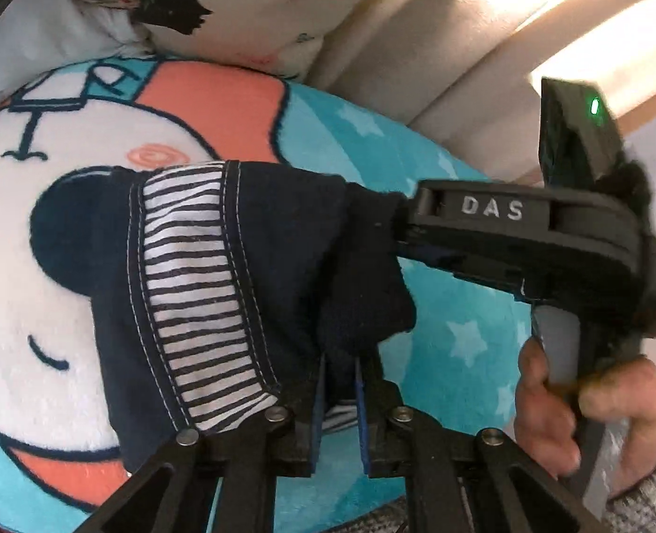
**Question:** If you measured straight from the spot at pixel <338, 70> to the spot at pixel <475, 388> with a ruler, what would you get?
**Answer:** About 38.4 cm apart.

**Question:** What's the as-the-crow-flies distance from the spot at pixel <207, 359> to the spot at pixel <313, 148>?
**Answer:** It comes to 21.0 cm.

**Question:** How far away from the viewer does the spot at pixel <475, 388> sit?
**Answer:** That's 25.8 cm.

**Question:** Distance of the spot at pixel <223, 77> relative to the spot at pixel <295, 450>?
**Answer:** They're about 30.3 cm apart.

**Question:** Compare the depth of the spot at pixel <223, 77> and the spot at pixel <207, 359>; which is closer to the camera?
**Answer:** the spot at pixel <207, 359>

